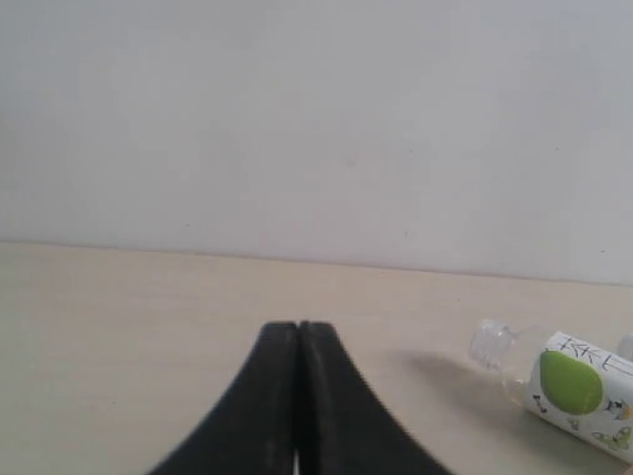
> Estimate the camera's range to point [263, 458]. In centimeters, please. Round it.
Maybe 7 centimeters.
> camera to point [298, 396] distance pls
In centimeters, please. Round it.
About 10 centimeters from the camera.
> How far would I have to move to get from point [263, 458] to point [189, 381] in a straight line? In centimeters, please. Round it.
Around 42 centimeters.
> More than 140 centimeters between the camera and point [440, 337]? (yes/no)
No.
